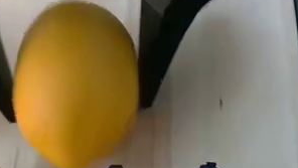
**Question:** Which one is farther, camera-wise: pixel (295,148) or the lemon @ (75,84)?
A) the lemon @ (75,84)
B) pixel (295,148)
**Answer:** B

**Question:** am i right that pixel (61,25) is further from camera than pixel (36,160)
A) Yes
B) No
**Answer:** B

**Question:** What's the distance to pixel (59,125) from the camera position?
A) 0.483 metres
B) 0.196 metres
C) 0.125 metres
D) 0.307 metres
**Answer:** C

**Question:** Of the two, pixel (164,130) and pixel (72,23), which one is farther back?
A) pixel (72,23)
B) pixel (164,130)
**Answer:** B

